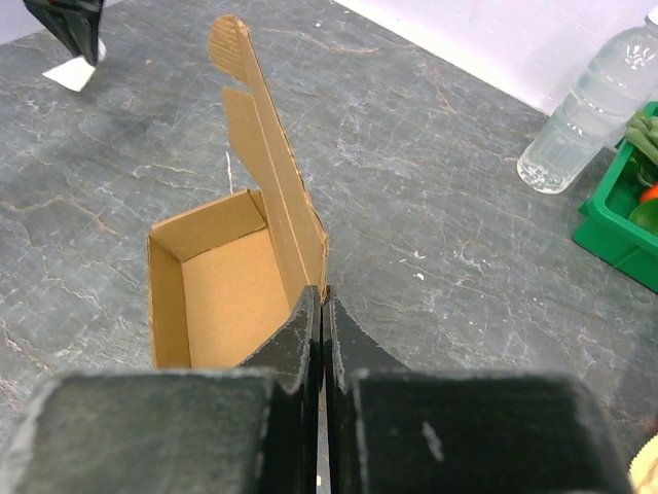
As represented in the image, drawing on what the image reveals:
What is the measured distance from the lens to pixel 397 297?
38.3cm

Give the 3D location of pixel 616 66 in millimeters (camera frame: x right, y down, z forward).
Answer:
(266, -167, 366)

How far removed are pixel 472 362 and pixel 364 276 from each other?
12.5cm

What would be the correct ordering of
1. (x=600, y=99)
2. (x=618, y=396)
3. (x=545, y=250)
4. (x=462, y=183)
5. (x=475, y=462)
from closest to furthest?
(x=475, y=462), (x=618, y=396), (x=600, y=99), (x=545, y=250), (x=462, y=183)

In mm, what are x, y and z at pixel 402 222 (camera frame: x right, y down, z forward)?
(81, -27, 432)

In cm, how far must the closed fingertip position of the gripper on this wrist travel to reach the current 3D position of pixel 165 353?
19.3

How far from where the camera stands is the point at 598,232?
413 mm

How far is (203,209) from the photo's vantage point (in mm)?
336

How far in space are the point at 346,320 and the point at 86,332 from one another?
0.308 meters

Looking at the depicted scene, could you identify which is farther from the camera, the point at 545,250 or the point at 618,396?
the point at 545,250

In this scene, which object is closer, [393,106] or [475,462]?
[475,462]

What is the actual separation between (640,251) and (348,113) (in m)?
0.357

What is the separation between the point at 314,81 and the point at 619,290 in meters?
0.443

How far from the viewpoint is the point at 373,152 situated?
0.486 metres

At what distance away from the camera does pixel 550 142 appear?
440 mm

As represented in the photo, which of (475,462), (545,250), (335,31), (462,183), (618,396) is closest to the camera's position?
(475,462)

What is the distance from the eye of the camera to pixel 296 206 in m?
0.162

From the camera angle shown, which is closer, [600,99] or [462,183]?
[600,99]

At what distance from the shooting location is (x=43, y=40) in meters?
0.534

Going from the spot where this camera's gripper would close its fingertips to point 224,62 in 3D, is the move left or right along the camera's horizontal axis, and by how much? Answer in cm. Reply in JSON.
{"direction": "left", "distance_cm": 6.4}

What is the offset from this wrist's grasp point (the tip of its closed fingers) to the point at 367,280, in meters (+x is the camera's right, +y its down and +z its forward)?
(0.041, 0.013, 0.240)

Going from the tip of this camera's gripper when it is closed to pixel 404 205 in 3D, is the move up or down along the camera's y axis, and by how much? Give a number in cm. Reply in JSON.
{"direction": "up", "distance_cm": 6.5}

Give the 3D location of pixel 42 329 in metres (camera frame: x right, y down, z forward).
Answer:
(-0.237, 0.068, 0.331)

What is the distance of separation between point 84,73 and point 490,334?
21.06 inches

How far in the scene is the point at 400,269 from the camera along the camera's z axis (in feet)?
1.316

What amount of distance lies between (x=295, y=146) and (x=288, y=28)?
0.256 metres

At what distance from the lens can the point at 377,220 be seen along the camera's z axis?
0.431m
